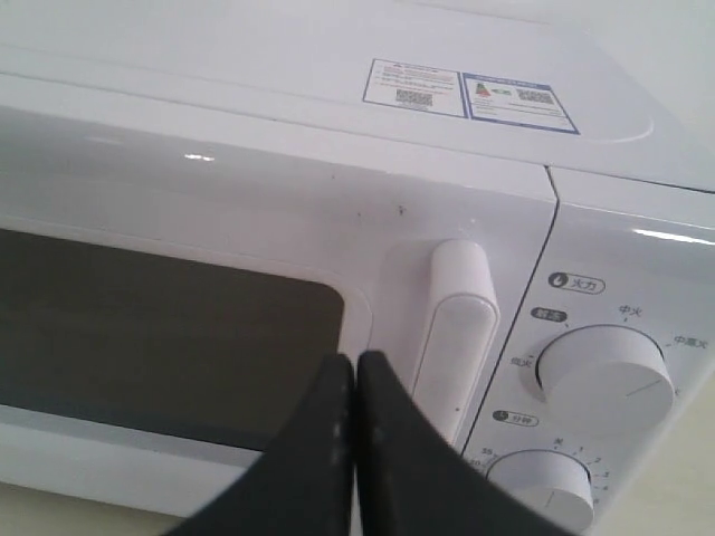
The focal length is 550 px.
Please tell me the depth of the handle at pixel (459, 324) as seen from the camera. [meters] 0.169 m
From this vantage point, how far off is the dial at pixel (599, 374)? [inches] 7.7 in
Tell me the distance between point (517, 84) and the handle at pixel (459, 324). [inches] 6.4 in
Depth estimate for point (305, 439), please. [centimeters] 8.2 cm
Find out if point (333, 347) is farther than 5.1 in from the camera Yes
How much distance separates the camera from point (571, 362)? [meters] 0.199 m
